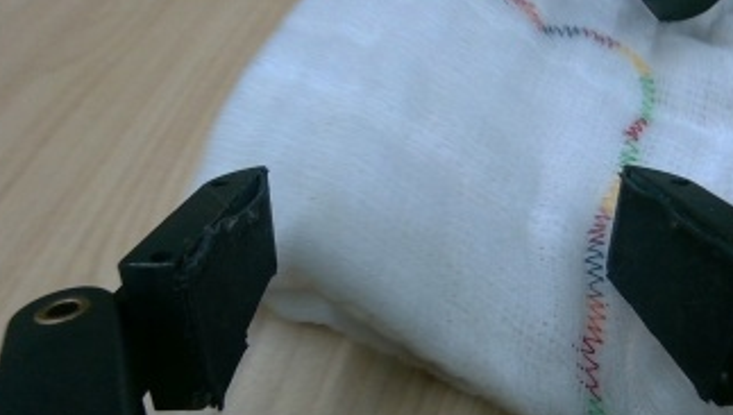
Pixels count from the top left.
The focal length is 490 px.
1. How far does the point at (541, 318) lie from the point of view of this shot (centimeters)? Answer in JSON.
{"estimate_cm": 10.0}
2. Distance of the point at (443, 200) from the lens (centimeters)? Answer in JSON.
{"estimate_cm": 11.1}
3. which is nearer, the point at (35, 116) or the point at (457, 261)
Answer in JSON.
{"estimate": "point at (457, 261)"}
